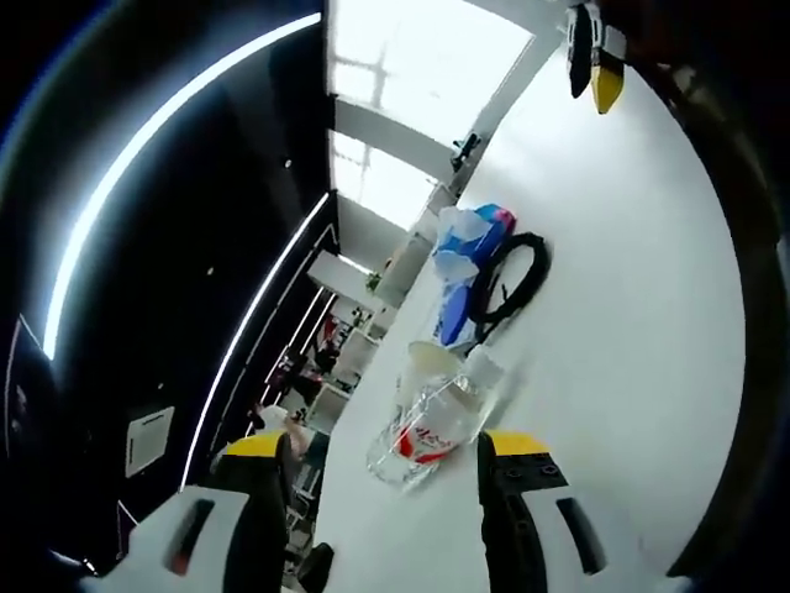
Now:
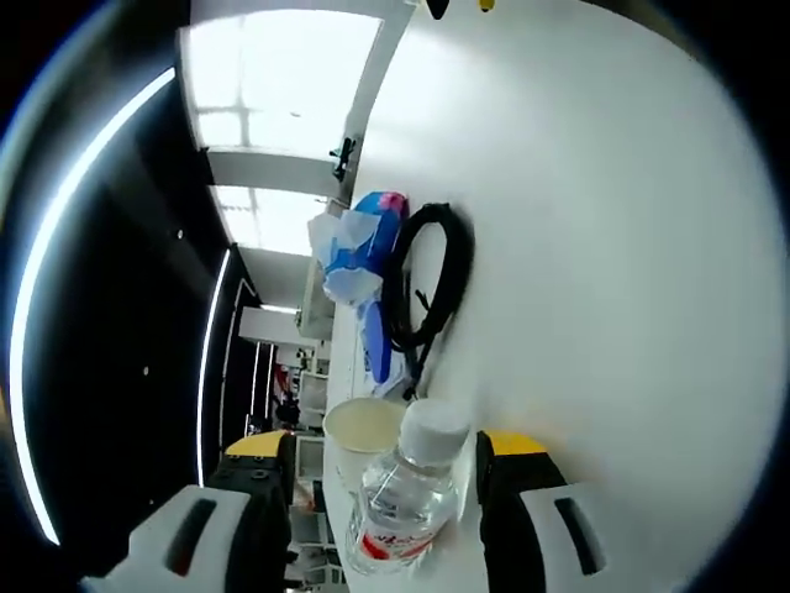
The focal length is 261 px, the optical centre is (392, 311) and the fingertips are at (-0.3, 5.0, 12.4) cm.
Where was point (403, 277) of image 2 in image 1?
[492, 276]
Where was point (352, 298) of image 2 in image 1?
[447, 277]
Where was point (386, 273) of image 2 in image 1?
[483, 268]
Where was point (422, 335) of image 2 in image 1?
[494, 316]
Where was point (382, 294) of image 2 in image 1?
[474, 282]
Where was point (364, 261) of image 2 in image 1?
[471, 252]
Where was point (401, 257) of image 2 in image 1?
[497, 262]
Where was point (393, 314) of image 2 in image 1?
[478, 297]
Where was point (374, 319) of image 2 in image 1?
[459, 297]
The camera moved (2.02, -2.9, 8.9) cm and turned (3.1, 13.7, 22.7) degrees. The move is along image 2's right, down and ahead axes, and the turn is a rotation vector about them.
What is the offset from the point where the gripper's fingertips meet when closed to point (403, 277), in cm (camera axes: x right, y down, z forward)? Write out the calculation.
Match in image 1: (492, 276)
Lens distortion: small
Without the rotation = (492, 276) rotated by (-3.1, -13.7, -22.7) degrees = (409, 270)
Parallax in y = 270 - 277 = -7 px, too small to triangulate
Depth by eye: about 29.8 cm
Right of the camera = (x - centre x) * depth / focal length = (403 - 392) * 29.8 / 261 = 1.3 cm
Down from the camera = (y - centre y) * depth / focal length = (277 - 311) * 29.8 / 261 = -3.9 cm
Offset = (right, down, depth) - fingertips = (1.3, -3.9, 29.8) - (-0.3, 5.0, 12.4) = (1.6, -8.9, 17.4) cm
Is that point where the fingertips would close? no
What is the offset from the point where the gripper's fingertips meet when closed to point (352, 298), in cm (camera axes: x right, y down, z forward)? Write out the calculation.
Match in image 1: (447, 277)
Lens distortion: too large to triangulate
Depth by eye: about 32.0 cm
Right of the camera = (x - centre x) * depth / focal length = (352 - 392) * 32.0 / 261 = -4.9 cm
Down from the camera = (y - centre y) * depth / focal length = (298 - 311) * 32.0 / 261 = -1.6 cm
Offset = (right, down, depth) - fingertips = (-4.9, -1.6, 32.0) - (-0.3, 5.0, 12.4) = (-4.6, -6.6, 19.6) cm
Is that point where the fingertips would close? no
